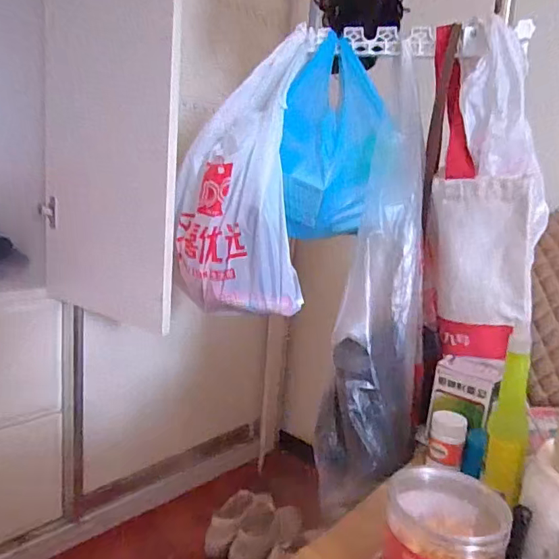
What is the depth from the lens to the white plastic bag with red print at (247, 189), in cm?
70.1
